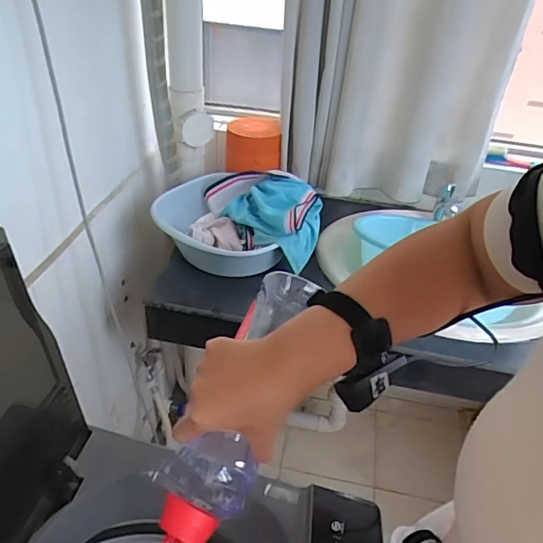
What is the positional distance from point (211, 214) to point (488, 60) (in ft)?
2.223

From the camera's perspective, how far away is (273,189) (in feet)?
3.335

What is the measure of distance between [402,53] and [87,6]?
0.632 metres

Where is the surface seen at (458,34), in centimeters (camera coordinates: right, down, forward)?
(35.0, -44.5, 92.3)

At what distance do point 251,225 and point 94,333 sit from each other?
1.359ft

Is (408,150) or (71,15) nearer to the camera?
(71,15)

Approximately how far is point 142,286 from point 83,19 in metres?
0.589

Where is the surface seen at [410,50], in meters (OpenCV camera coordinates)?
(0.252, -0.401, 0.889)

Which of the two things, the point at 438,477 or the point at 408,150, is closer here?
the point at 408,150

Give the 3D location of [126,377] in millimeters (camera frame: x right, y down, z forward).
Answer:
(-352, 258, 1177)

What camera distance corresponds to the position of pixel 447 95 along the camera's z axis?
1.072m

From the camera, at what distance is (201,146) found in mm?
1142

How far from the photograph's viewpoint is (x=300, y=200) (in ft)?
3.151

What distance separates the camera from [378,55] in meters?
0.854

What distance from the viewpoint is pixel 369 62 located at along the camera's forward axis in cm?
86.4

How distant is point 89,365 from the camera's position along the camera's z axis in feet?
3.513

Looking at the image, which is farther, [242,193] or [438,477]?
[438,477]

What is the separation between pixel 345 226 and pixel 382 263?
2.099 ft

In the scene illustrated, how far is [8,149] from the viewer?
77.2cm

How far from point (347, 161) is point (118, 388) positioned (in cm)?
77.7

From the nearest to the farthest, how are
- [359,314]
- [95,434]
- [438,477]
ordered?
[359,314]
[95,434]
[438,477]

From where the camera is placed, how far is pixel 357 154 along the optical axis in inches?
45.12

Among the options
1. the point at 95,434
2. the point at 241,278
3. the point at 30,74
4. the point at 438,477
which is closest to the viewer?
the point at 95,434
